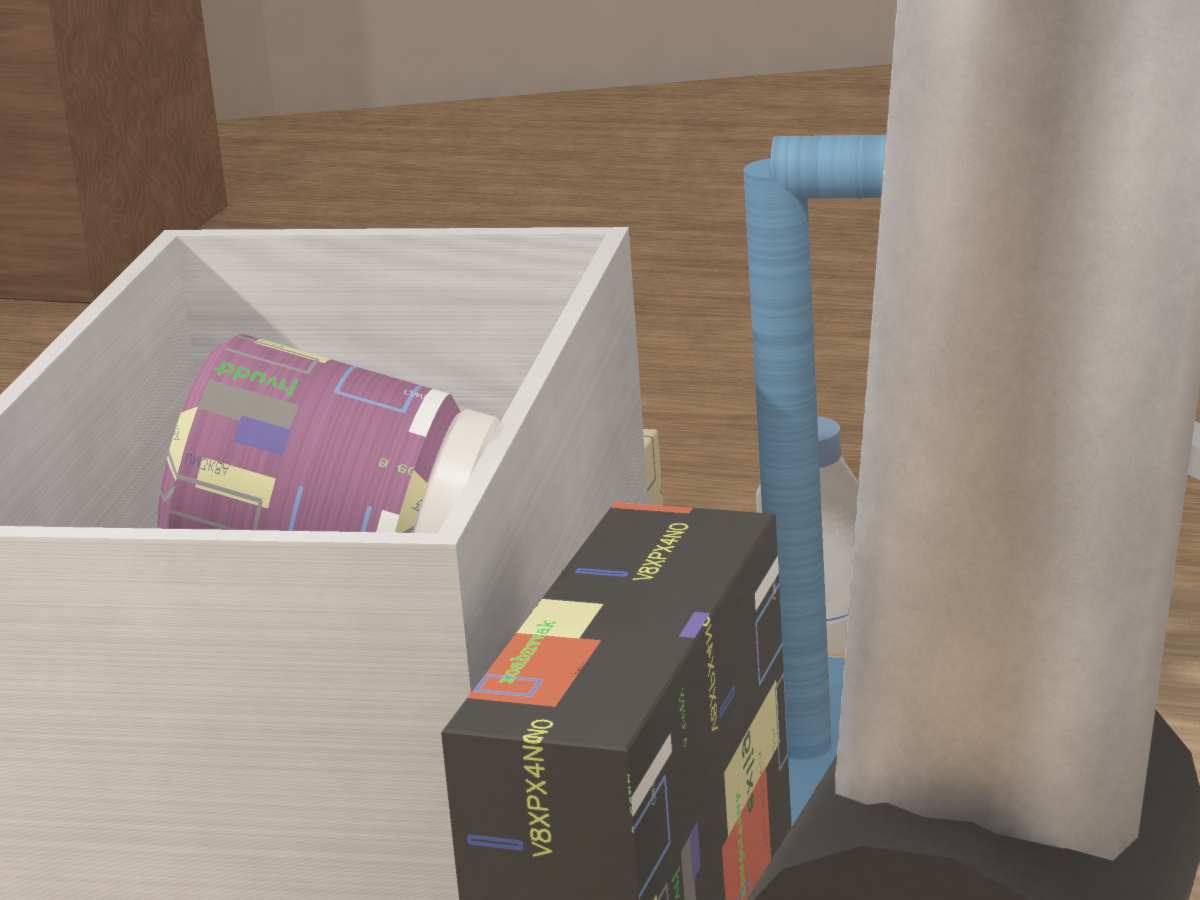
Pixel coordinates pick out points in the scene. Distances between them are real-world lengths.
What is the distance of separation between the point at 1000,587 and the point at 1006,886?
0.07m

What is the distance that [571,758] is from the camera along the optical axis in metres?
0.79

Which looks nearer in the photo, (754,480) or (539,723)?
(539,723)

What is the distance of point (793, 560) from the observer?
1.10 metres

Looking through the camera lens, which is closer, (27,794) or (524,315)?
(27,794)

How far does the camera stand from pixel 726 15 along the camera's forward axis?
438.4 cm

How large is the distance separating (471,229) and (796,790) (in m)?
0.27

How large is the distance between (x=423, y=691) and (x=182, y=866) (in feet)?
0.38

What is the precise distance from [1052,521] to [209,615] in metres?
0.34

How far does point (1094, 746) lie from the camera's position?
0.67 metres

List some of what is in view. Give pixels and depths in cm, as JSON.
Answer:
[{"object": "jar", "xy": [314, 447], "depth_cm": 91.9}]

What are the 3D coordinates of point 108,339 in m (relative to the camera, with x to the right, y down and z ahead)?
(-0.194, -0.044, 1.089)

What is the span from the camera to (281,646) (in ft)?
2.92

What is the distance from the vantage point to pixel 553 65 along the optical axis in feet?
14.44

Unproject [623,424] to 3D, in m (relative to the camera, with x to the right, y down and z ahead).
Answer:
(0.010, -0.010, 1.124)

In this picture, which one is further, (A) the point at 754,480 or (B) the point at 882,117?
(B) the point at 882,117

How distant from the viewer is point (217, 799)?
0.92 meters

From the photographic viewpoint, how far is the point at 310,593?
0.88 metres
